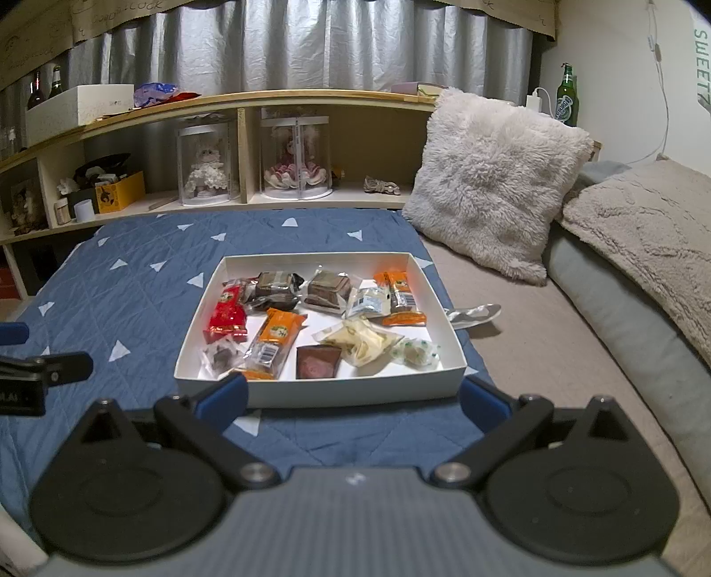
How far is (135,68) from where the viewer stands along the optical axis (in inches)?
29.33

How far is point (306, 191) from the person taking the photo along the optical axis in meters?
0.815

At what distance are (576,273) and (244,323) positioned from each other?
0.600 meters

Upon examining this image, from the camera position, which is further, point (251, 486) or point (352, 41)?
point (352, 41)

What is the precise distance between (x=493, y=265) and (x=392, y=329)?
29.5 cm

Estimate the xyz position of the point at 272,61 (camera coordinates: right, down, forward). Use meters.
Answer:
(-0.263, -0.772, 0.825)

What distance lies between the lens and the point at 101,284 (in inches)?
19.17

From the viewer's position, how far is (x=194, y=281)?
1.739 ft

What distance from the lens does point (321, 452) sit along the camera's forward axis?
11.61 inches

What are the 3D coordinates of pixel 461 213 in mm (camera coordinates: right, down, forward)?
(214, -184, 633)

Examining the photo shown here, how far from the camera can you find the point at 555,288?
2.019 feet

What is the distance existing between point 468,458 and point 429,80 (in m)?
1.164

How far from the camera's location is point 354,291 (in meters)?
0.512

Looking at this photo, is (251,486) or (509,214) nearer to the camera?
(251,486)

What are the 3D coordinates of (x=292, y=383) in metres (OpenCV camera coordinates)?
(-0.062, 0.079, 0.319)

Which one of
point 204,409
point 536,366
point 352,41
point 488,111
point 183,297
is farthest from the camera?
point 352,41

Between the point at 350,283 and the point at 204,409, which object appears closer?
the point at 204,409

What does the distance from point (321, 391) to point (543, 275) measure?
52.5 cm

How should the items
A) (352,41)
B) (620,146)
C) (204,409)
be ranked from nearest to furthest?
(204,409)
(620,146)
(352,41)

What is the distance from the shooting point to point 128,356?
0.376 metres

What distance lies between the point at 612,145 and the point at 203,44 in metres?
1.321

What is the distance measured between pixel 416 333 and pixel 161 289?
428 mm

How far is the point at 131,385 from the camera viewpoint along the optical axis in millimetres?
337
